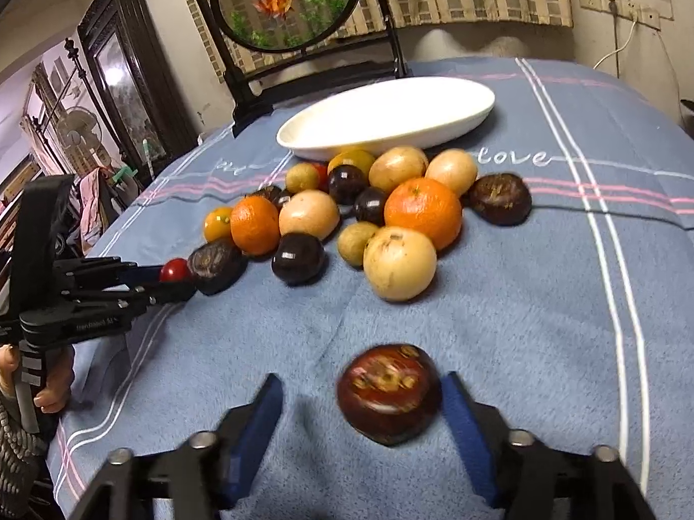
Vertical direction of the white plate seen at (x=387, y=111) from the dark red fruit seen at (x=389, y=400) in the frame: up
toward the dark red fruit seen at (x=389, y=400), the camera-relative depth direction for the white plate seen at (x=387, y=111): closer
